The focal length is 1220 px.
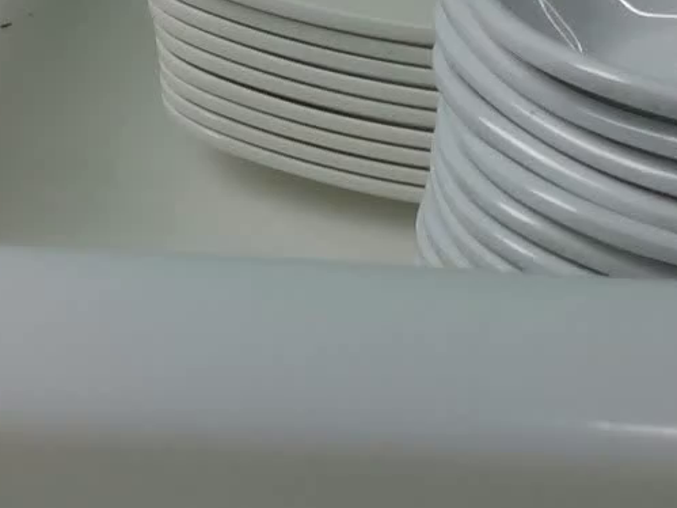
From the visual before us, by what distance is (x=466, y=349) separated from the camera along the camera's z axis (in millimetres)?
123

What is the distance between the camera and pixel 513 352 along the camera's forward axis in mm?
123

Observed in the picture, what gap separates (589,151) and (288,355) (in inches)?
3.24

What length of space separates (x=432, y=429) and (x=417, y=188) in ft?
0.88

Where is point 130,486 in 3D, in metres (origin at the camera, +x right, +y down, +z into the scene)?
(-0.021, 0.023, 0.123)

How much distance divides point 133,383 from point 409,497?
0.096 ft

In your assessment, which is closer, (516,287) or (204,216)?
(516,287)

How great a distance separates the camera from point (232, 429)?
0.386 ft

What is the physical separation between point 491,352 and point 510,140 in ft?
0.26

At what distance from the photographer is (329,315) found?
0.13 meters

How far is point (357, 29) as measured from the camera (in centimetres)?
35.5

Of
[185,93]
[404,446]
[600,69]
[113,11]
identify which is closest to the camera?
[404,446]

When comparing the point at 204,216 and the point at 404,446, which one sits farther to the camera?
the point at 204,216

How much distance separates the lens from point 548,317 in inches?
4.98

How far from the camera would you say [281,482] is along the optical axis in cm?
12.0

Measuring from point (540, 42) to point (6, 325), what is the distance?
98mm

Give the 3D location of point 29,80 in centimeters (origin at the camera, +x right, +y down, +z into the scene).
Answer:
(-12.2, -6.9, 48.5)

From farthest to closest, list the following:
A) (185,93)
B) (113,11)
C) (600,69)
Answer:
(113,11), (185,93), (600,69)

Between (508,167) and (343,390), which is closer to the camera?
(343,390)

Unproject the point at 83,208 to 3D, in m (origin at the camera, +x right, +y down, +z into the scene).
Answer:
(-0.085, -0.015, 0.408)

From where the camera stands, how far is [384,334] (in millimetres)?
125

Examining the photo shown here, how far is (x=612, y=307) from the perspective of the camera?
0.13 m

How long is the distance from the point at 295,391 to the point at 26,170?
1.092 ft
